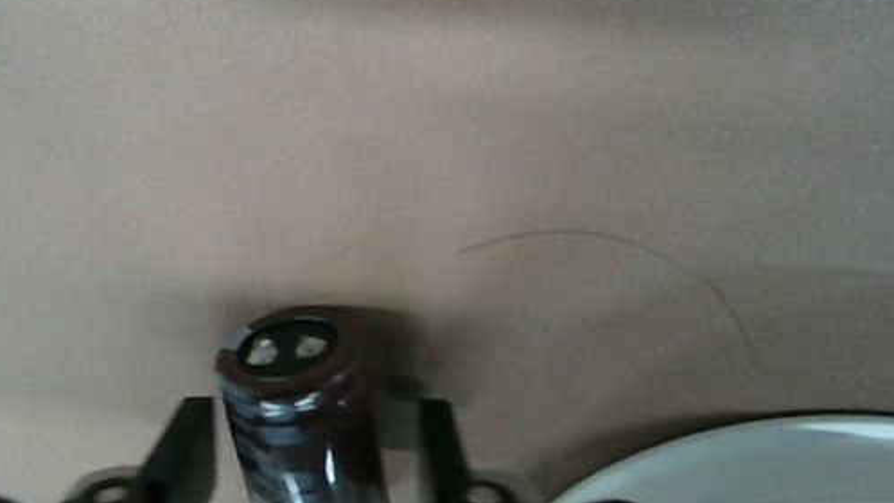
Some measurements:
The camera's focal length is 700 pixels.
the dark cylindrical capacitor near <306, 467> camera range: 5.4 inches
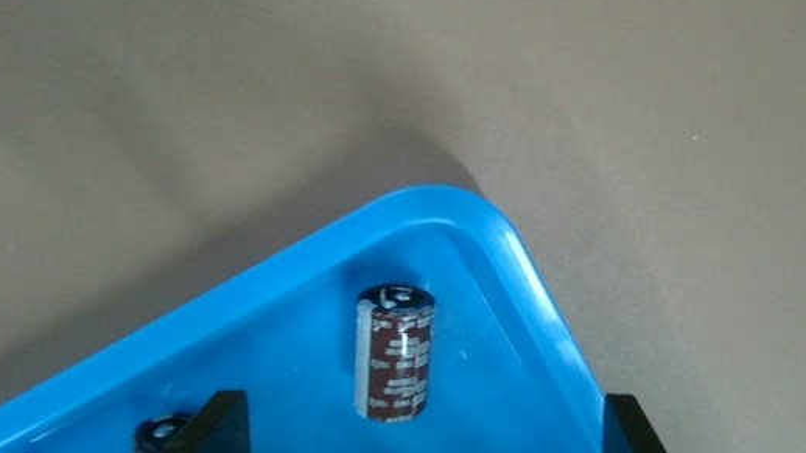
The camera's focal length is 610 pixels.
the capacitor near <394, 352> camera range: 8.7 inches
